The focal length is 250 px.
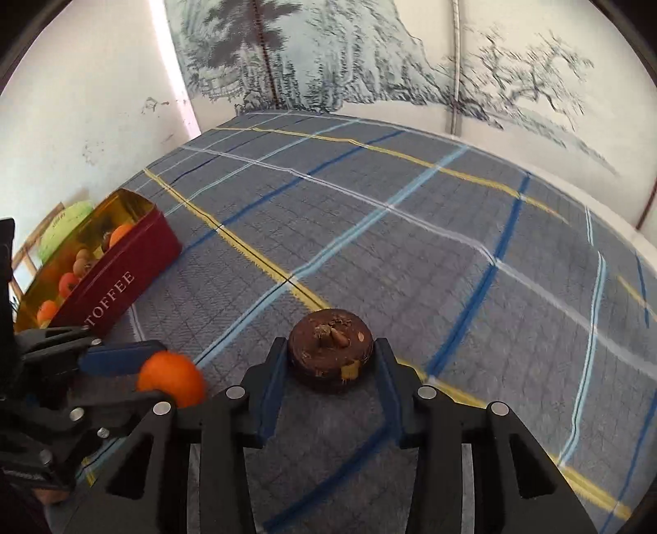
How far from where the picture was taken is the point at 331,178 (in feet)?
0.796

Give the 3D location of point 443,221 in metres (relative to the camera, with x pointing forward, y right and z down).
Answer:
(0.183, 0.091, -0.045)

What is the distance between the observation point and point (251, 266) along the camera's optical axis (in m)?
0.171

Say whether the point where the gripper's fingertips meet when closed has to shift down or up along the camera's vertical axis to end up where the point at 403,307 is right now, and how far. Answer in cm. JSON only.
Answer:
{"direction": "up", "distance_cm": 2.0}

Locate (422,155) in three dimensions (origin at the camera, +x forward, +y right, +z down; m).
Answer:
(0.272, 0.115, -0.152)

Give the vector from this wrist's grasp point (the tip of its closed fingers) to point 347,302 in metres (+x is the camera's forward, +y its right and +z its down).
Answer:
(0.015, 0.009, -0.023)

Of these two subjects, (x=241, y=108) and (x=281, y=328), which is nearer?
(x=281, y=328)

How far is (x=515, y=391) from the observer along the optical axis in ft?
0.311

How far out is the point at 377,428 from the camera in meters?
0.097

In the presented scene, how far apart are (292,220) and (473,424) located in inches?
7.26

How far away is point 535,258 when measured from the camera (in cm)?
14.9

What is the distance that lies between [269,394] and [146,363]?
71 mm

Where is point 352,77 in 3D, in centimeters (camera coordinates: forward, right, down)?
(44.8, 5.4, -46.5)

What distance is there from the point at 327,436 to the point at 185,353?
9.5cm

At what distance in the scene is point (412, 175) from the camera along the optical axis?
0.237m

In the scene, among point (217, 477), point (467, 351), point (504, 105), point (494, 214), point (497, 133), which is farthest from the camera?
point (497, 133)

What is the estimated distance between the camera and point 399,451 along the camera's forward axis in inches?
3.47

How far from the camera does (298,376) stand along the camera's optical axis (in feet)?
0.358

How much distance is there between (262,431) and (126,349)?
0.094 metres

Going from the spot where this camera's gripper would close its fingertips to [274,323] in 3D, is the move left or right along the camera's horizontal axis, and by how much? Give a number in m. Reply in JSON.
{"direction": "left", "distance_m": 0.032}

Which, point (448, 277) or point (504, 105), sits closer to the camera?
point (448, 277)

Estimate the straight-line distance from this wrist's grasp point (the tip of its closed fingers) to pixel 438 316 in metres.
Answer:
0.062

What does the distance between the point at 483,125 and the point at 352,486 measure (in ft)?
1.901

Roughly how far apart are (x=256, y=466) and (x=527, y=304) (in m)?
0.178

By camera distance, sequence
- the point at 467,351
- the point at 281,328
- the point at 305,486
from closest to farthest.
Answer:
the point at 305,486 < the point at 467,351 < the point at 281,328

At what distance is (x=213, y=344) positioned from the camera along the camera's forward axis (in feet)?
0.435
